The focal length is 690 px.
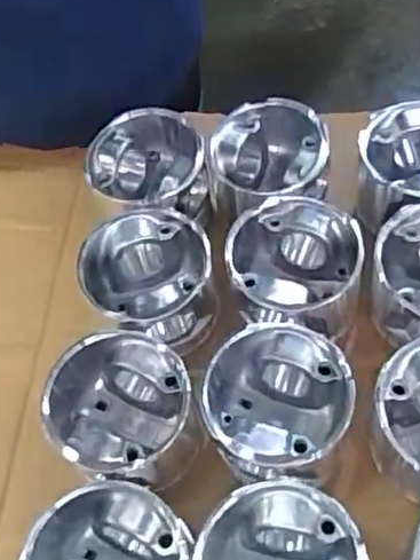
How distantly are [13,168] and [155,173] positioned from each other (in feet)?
0.463

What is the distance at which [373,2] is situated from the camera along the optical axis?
1.158 metres

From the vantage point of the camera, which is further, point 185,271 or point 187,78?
point 187,78

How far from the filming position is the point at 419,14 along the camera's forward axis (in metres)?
1.130

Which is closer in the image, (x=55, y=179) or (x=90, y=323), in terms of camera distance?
(x=90, y=323)

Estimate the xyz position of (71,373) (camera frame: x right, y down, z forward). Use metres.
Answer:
(-0.092, 0.062, 0.468)

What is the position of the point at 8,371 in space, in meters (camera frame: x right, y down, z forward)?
(-0.159, 0.072, 0.555)

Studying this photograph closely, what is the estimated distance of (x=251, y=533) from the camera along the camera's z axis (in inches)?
17.07

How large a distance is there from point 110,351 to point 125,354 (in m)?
0.012

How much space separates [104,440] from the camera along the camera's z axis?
441mm

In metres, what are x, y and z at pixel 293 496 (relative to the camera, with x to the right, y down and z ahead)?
(0.049, 0.126, 0.407)

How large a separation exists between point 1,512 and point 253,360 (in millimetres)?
214

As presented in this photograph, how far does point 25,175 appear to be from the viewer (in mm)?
645

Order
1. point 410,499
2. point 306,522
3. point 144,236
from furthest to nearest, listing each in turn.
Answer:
point 144,236
point 410,499
point 306,522

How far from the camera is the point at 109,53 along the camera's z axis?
2.094 ft

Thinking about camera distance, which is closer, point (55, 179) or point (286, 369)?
point (286, 369)

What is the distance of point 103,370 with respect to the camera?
18.90 inches

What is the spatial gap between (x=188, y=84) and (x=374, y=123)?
8.28 inches

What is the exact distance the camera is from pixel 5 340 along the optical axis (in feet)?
1.870

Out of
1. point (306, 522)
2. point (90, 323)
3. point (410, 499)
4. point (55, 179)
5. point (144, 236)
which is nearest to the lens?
point (306, 522)

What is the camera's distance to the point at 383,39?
3.698 feet

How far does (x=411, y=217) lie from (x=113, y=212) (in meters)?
0.271

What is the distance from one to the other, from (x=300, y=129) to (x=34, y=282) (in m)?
0.259
